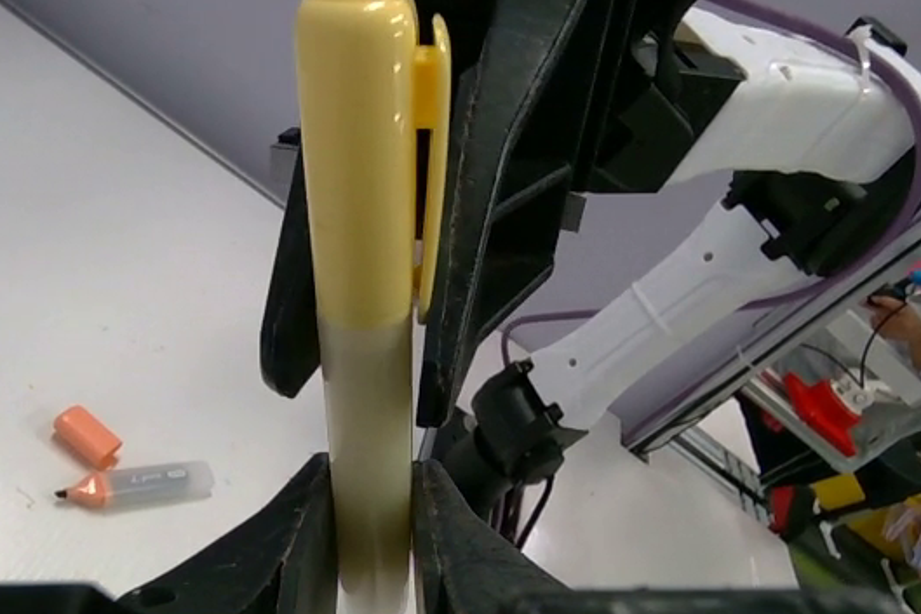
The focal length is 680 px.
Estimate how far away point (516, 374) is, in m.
0.548
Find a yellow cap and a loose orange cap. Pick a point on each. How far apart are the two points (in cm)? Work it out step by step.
Yellow cap: pixel (361, 160), depth ≈ 8.8 cm
Loose orange cap: pixel (89, 433), depth ≈ 43.7 cm
Difference across the image ≈ 20.5 cm
Depth difference = 43.7 − 8.8 = 34.9 cm
Distance = √(difference across the image² + depth difference²) = √(20.5² + 34.9²) = 40.5 cm
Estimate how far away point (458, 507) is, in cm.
11.1
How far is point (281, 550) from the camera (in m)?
0.091
